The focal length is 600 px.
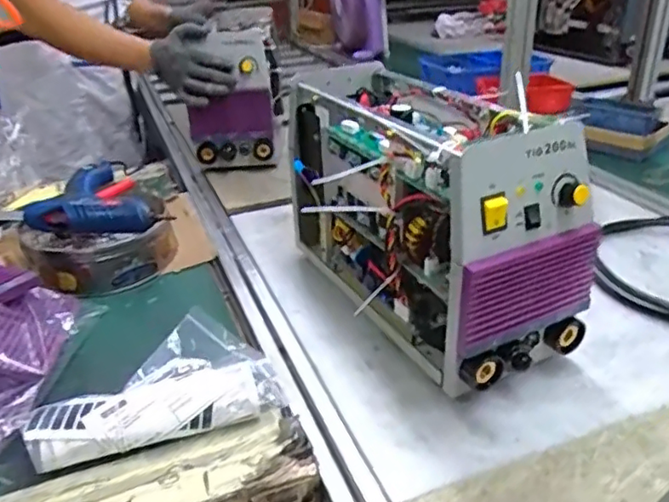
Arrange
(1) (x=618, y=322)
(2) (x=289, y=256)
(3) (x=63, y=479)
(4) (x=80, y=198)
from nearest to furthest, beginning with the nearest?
(3) (x=63, y=479), (1) (x=618, y=322), (4) (x=80, y=198), (2) (x=289, y=256)

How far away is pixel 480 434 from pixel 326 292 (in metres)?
0.28

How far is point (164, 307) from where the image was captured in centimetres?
68.7

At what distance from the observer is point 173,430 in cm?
49.9

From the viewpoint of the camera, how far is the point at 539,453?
20.02 inches

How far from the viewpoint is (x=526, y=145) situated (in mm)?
495

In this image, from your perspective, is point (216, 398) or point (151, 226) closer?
point (216, 398)

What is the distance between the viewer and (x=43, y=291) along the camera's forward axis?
2.156 ft

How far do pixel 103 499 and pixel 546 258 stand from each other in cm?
40.9

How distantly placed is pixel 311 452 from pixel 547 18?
6.651ft

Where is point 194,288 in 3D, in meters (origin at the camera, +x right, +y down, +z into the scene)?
(-0.171, 0.045, 0.730)

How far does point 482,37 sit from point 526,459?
2.50 m

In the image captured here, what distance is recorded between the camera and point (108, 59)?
1.23 metres

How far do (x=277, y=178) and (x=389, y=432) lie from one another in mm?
644

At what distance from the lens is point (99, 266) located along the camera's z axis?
0.71 meters

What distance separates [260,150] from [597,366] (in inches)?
27.62

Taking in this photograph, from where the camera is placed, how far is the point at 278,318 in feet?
2.32

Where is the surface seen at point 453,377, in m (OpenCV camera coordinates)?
(0.108, 0.115, 0.545)

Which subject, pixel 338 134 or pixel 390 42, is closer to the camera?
pixel 338 134

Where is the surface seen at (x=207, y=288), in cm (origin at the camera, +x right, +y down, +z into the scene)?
(-15.5, 4.6, 72.6)

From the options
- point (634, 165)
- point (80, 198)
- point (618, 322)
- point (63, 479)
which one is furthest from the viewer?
point (634, 165)

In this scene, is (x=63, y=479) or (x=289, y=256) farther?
(x=289, y=256)

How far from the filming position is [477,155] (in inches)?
18.66
